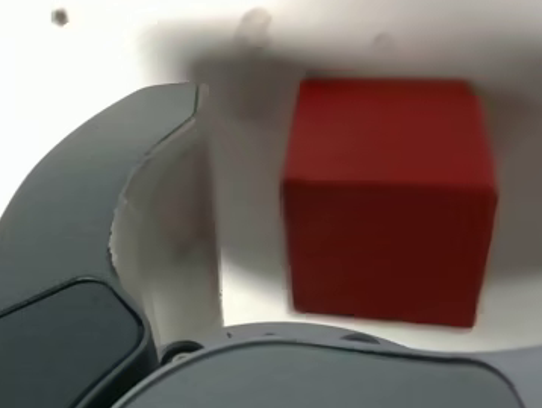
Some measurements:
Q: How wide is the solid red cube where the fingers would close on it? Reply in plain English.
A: Around 3.8 cm across.
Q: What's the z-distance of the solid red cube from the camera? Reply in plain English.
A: Somewhere near 10.8 cm.
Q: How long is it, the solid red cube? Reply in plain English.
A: Best guess, 5.3 cm.
